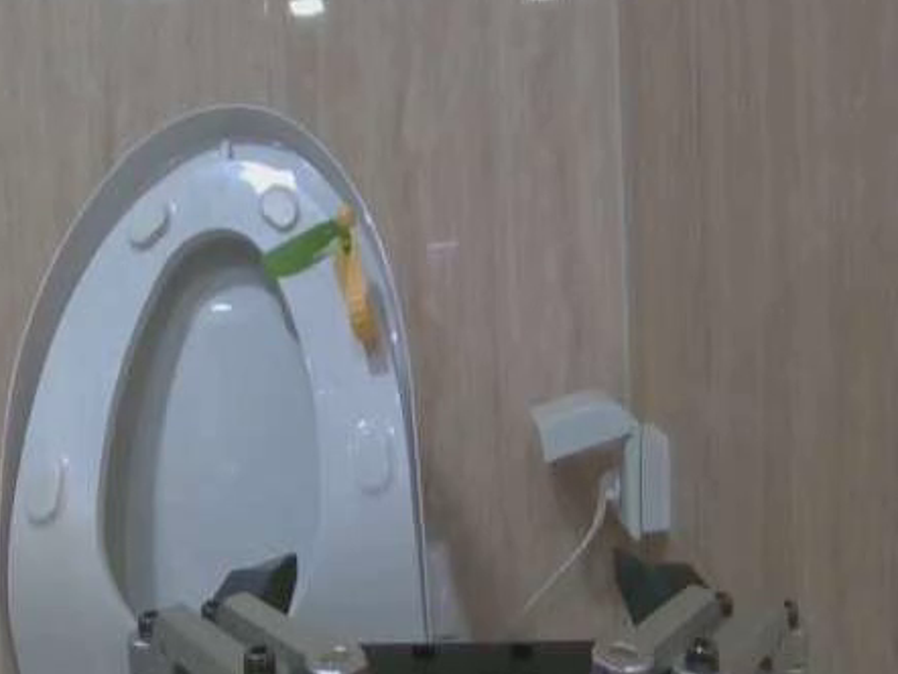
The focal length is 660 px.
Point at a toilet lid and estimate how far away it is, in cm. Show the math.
Pixel: (208, 423)
Endpoints: (4, 443), (414, 418)
Apparent size = √((414 − 4)² + (443 − 418)²) = 411 px
Physical size ≈ 37.3 cm
Depth = focal length × physical size / apparent size = 660 × 37.3 / 411 = 59.9 cm
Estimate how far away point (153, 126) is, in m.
0.913
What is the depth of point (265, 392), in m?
0.657
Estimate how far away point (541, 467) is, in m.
0.954
